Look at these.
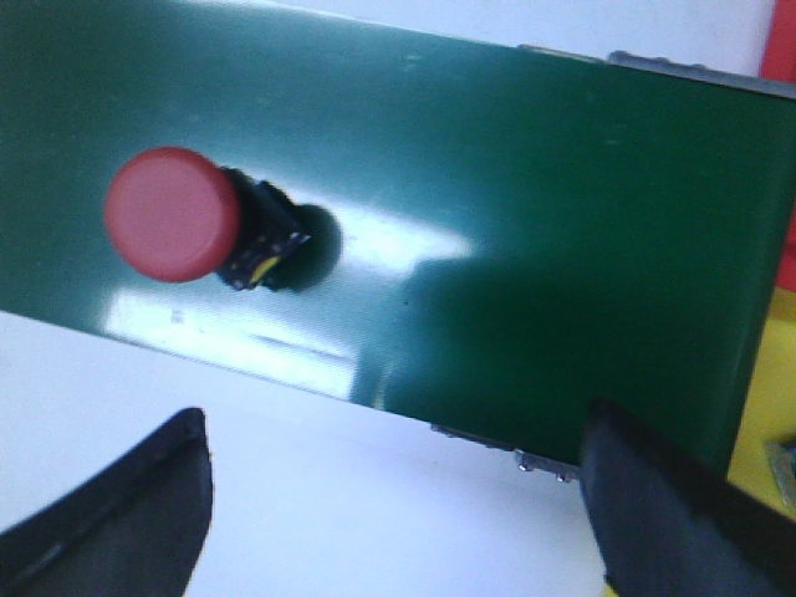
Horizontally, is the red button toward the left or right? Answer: left
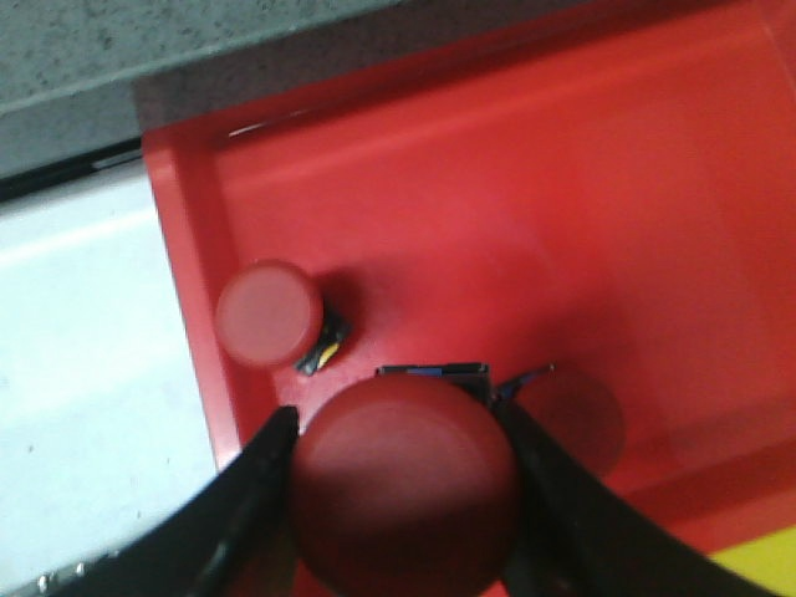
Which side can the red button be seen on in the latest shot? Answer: left
